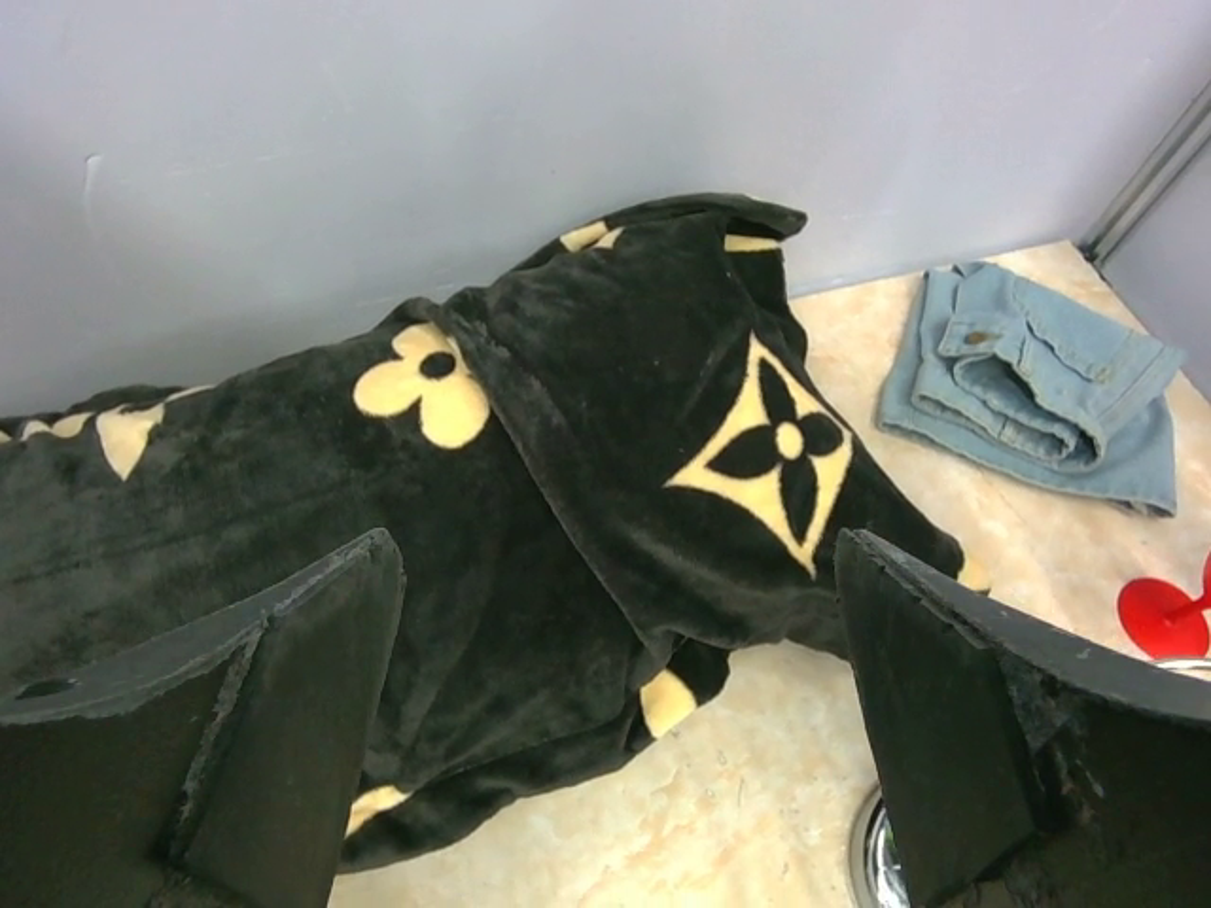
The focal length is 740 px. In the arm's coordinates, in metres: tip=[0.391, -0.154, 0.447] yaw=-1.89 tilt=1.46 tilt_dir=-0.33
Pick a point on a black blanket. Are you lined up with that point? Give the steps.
Black blanket: at (570, 419)
Spot straight below the gripper: (594, 828)
Gap right in the image ≈ -0.021 m
Gap up in the image ≈ 0.184 m
Image right, in the arm's axes = (cos(yaw), sin(yaw)) = (cos(-1.89), sin(-1.89)) = (-0.314, -0.949)
Image up, in the arm's axes = (-sin(yaw), cos(yaw)) = (0.949, -0.314)
Move = gap right × image right + gap up × image up = -0.021 × (-0.314, -0.949) + 0.184 × (0.949, -0.314) = (0.181, -0.038) m
Target = tip + move = (0.391, -0.154) + (0.181, -0.038) = (0.572, -0.192) m
Length of the move = √(0.181² + (-0.038)²) = 0.185 m
Lined up (within 0.02 m)? 0.185 ≥ 0.02, so no
